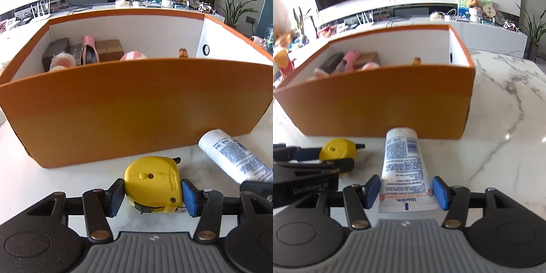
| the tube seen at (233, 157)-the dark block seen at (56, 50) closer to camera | the tube |
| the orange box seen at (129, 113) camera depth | 15.6 centimetres |
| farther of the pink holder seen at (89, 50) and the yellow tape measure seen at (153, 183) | the pink holder |
